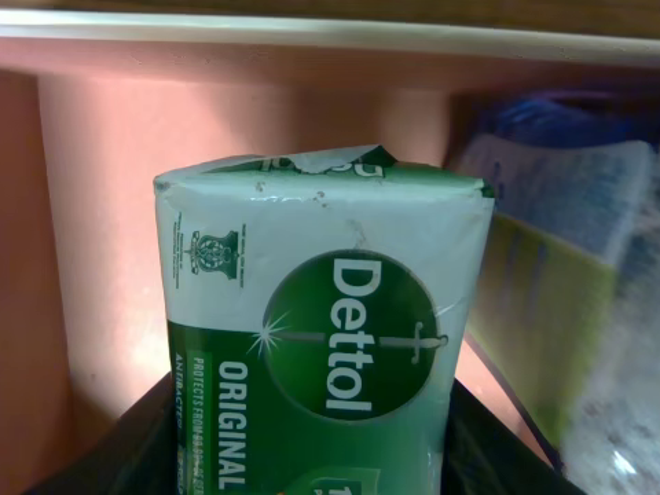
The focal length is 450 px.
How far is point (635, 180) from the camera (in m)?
0.072
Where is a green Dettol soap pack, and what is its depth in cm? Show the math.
Position in the image: (322, 242)
Edge pixels: (169, 320), (465, 320)
Size in the image = 465 - 169 = 296 px
Real size ~ 4.4 cm
Depth = focal length * real size / size in the image = 450 * 4.4 / 296 = 6.7 cm
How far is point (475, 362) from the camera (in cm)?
18.2
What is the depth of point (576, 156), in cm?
8.7
